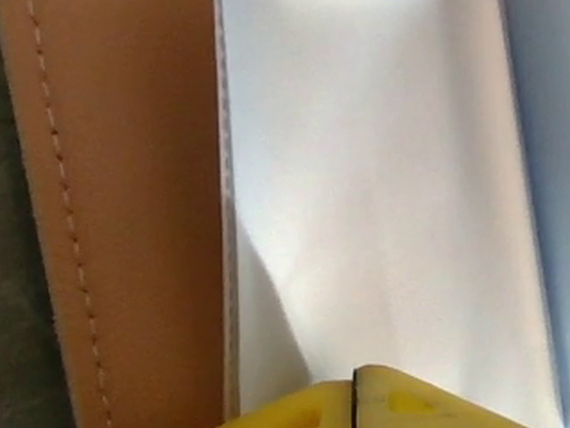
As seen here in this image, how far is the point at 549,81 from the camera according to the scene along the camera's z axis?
0.112 m

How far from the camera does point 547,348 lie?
0.401 feet

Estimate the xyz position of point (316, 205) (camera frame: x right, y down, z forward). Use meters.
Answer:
(0.005, -0.001, 0.099)

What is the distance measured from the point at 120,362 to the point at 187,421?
0.013m

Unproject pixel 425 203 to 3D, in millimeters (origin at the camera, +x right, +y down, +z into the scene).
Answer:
(22, -2, 107)

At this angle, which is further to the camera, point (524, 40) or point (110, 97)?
point (524, 40)

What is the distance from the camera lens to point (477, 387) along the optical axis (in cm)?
11.4

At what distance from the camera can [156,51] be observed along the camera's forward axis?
0.292ft

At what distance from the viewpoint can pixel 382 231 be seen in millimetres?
104

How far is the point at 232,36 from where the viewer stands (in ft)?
0.302

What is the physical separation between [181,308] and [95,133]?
2.5cm

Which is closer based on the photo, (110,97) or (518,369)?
(110,97)

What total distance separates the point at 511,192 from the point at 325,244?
0.122 feet

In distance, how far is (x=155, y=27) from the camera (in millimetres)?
89

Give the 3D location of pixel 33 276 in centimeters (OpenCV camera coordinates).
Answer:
(-2.9, 0.7, 8.5)

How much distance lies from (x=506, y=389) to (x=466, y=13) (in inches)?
2.46

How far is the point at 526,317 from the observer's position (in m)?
0.119

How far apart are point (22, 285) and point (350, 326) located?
0.143 ft

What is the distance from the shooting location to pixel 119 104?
0.286ft

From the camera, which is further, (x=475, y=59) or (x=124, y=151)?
(x=475, y=59)
